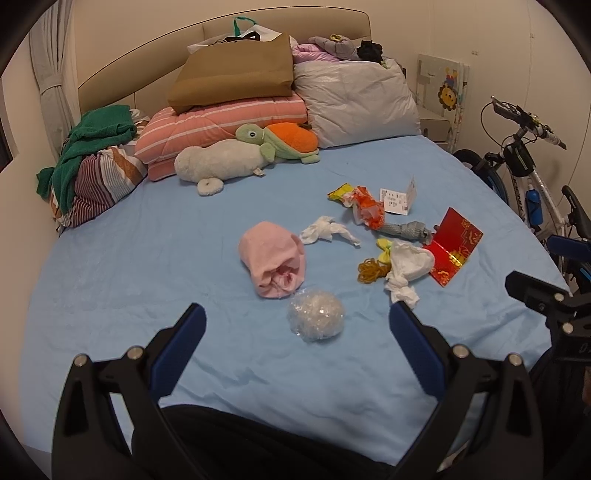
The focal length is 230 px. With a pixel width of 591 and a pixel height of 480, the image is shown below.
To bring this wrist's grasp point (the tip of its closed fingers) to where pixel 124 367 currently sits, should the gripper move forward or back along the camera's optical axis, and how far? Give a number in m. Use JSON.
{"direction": "back", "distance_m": 0.076}

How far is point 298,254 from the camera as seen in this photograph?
375 millimetres

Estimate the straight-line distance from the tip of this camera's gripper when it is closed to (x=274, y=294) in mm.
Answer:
237

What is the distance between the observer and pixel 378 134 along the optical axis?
71.3cm

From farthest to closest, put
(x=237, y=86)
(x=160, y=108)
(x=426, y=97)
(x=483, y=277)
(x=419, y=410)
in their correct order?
(x=426, y=97)
(x=160, y=108)
(x=237, y=86)
(x=483, y=277)
(x=419, y=410)

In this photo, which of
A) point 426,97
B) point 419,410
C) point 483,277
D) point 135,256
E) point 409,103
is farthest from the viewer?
point 426,97

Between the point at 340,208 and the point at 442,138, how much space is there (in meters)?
1.197

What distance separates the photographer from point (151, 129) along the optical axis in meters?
0.593

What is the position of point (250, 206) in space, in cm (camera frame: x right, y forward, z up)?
(-11.3, 53.4, 8.6)

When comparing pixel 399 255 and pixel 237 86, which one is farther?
pixel 237 86

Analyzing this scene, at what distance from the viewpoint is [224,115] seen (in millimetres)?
615

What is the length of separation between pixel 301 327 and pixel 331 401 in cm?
11.6

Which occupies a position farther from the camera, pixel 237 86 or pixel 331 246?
pixel 237 86

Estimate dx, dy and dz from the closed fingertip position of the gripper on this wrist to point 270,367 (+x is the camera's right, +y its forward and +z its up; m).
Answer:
(-0.038, 0.155, -0.143)

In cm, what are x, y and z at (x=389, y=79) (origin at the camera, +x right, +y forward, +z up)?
(32.8, 60.8, 57.8)

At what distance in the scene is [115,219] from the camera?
592 millimetres

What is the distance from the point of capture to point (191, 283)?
0.394 m

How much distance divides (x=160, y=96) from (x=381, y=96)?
41.10 inches

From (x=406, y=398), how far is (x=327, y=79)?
0.827 metres

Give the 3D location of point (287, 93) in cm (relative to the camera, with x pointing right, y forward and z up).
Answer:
(-3.4, 64.0, 49.2)

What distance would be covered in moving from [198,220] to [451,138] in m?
1.546

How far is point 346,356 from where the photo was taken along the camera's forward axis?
28.9 cm

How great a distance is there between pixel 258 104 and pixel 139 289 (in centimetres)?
63.0

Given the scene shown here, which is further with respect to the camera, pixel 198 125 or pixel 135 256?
pixel 198 125

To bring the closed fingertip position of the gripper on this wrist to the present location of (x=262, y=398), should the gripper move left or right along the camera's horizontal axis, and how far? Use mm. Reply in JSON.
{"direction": "left", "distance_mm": 48}

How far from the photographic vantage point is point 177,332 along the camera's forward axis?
0.082 metres

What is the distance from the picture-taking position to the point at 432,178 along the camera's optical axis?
0.567m
